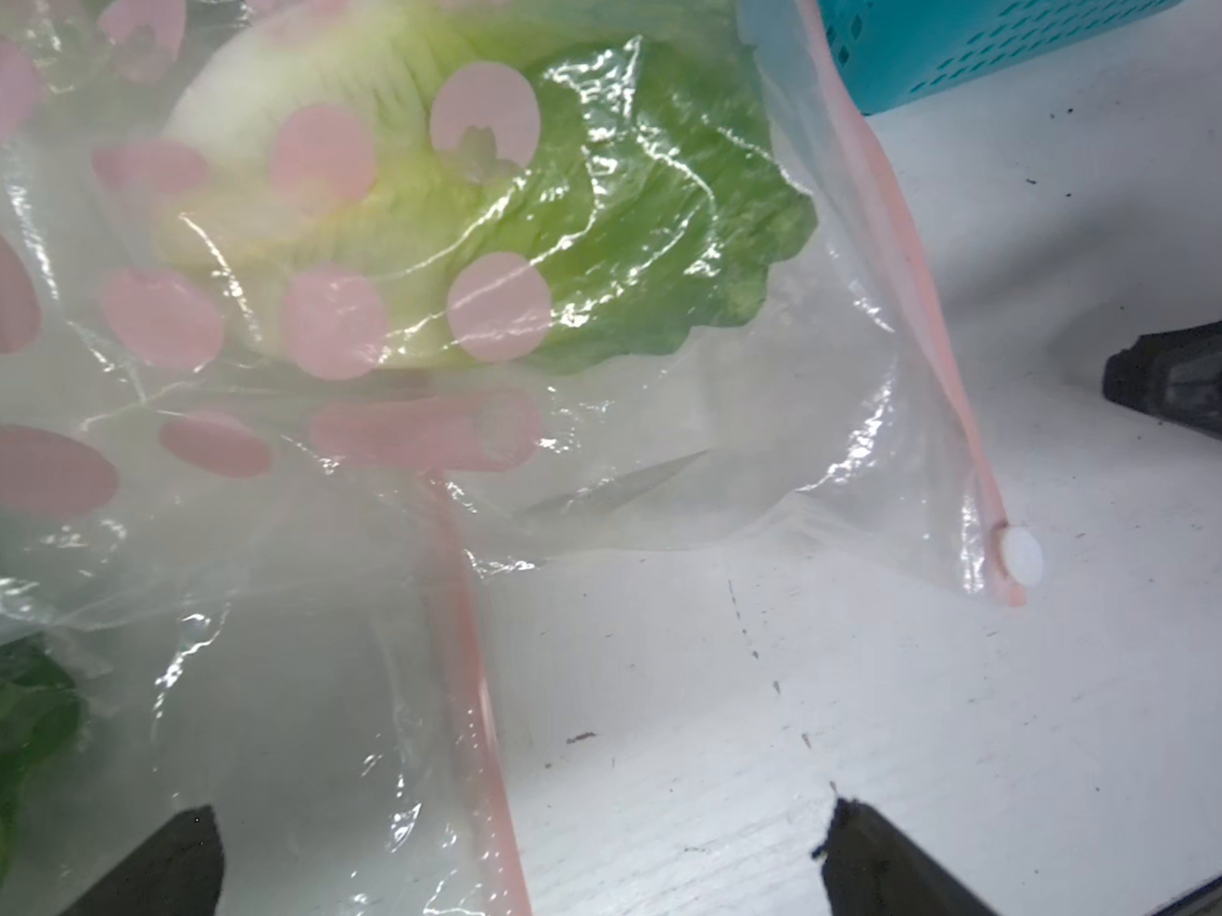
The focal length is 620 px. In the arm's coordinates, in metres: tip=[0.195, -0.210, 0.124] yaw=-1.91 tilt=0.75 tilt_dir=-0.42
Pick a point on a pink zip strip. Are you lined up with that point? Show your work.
Pink zip strip: pixel (494, 807)
Spot straight below the gripper: (499, 755)
Gap right in the image ≈ -0.001 m
Gap up in the image ≈ -0.014 m
Image right, in the arm's axes = (cos(yaw), sin(yaw)) = (cos(-1.91), sin(-1.91)) = (-0.333, -0.943)
Image up, in the arm's axes = (-sin(yaw), cos(yaw)) = (0.943, -0.333)
Move = gap right * image right + gap up * image up = -0.001 * (-0.333, -0.943) + (-0.014) * (0.943, -0.333) = (-0.013, 0.006) m
Goal = tip + move = (0.195, -0.210) + (-0.013, 0.006) = (0.182, -0.204) m
Distance to move = sqrt((-0.013)^2 + 0.006^2) = 0.014 m
Lined up (within 0.02 m)? 0.014 < 0.02, so yes
